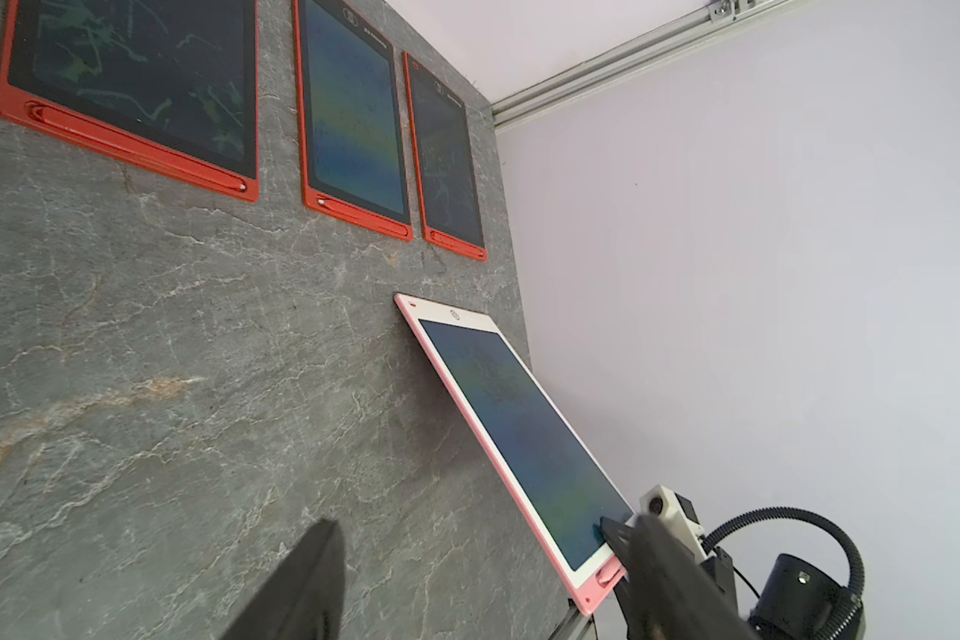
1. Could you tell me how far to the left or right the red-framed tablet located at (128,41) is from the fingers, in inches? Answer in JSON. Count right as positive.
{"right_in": -8.1}
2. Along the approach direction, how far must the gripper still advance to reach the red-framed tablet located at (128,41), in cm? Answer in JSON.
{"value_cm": 26.0}
